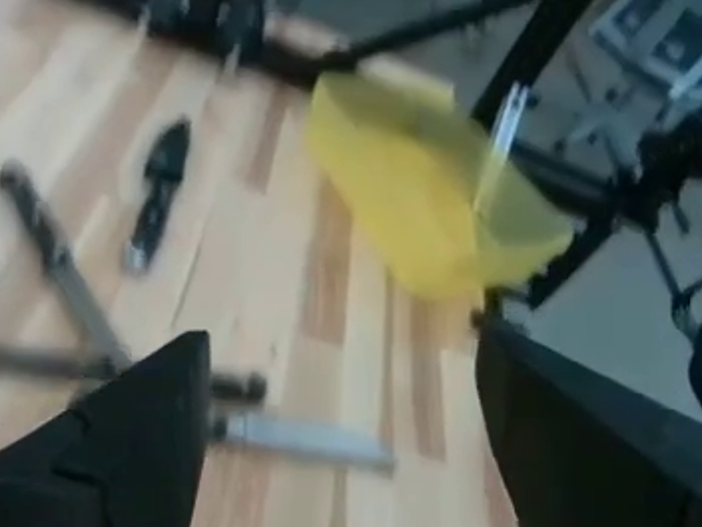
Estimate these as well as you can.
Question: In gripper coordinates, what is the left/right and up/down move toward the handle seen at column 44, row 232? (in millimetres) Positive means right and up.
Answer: (-198, -97)

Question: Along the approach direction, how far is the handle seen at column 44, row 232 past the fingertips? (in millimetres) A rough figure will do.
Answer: 357

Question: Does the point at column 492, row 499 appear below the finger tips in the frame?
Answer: yes

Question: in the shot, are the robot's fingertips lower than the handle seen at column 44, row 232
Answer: yes

